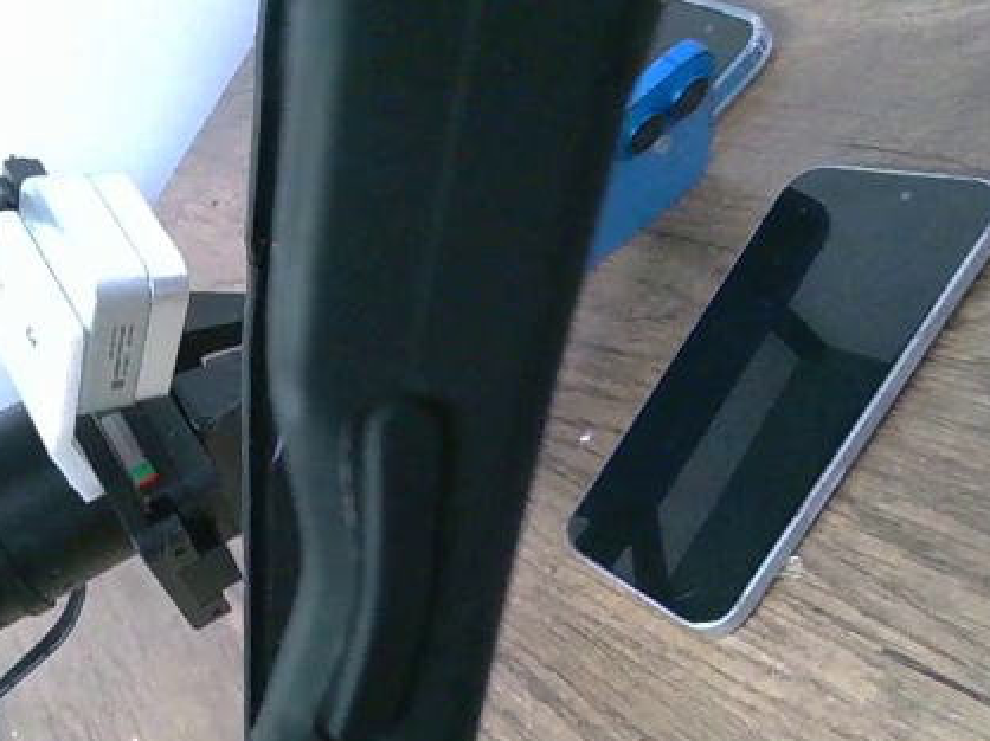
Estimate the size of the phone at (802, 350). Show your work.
Real size ≈ 14.8 cm
Opposite edges: (640, 597), (918, 174)
Size in the image = sqrt((918 - 640)^2 + (597 - 174)^2) = 506 px
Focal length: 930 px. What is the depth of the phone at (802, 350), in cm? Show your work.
Distance = focal length * real size / size in the image = 930 * 14.8 / 506 = 27.2 cm
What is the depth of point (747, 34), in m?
0.338
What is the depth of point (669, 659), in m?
0.272
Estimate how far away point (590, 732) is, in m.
0.280
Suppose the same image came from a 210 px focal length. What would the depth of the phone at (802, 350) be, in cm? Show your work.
Distance = focal length * real size / size in the image = 210 * 14.8 / 506 = 6.1 cm
